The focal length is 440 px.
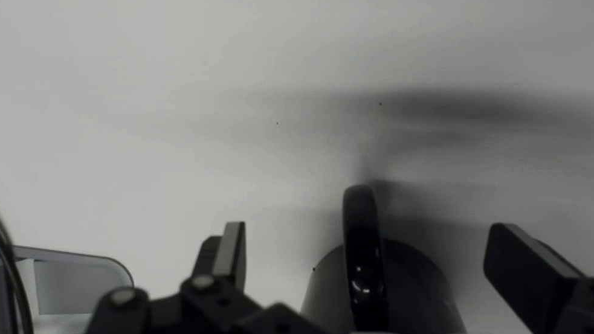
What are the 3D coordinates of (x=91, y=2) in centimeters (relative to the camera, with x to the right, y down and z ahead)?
(-11.8, -9.4, 25.6)

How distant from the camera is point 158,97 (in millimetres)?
261

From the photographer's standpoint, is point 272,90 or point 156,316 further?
point 272,90

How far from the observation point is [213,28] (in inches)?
9.75

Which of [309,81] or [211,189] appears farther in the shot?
[211,189]

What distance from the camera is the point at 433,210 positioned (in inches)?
9.73

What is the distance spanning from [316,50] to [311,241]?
4.30 inches

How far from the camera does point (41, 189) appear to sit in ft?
0.937

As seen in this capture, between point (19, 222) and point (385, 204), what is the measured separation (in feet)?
0.795

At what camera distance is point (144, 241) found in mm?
281

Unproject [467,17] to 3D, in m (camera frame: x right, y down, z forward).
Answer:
(0.084, -0.074, 0.226)

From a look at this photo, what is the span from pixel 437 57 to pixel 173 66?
0.145 metres

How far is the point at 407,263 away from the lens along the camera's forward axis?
23.1 cm

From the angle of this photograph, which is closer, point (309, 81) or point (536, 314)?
point (536, 314)

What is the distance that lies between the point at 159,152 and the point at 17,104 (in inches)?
3.85

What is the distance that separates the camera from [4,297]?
312mm

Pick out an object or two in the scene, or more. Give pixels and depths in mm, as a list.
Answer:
- mug (420,296): 199 mm

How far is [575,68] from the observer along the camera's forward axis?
0.223m
